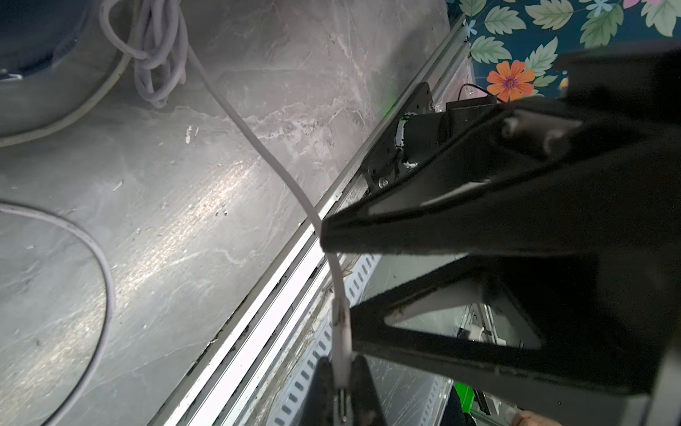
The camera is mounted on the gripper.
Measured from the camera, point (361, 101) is 13.6 in away.
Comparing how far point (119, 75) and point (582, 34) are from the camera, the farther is point (582, 34).
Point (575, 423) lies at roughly 3.2 in from the camera.
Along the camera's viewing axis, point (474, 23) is 21.5 in out.
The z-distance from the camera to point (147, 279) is 7.9 in.
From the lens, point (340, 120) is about 12.7 in away.
